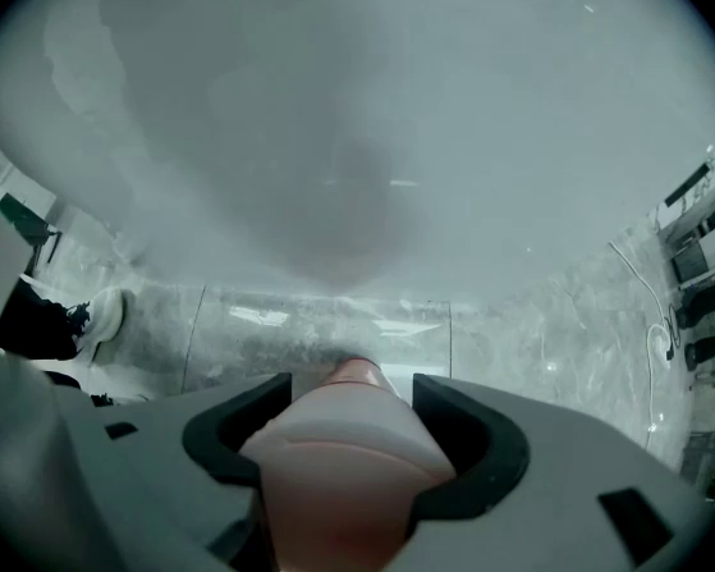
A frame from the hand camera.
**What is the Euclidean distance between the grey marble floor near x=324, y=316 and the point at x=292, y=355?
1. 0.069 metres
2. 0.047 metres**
1.

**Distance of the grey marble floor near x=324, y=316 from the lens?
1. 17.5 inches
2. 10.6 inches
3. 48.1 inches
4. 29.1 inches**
2.

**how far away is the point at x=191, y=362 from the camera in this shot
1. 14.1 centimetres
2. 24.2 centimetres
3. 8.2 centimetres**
2.

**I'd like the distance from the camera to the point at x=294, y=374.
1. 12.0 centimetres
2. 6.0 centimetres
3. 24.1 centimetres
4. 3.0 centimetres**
3.

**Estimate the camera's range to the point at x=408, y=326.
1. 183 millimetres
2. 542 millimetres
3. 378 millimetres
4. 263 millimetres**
4.

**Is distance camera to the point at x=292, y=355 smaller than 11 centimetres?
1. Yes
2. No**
2.

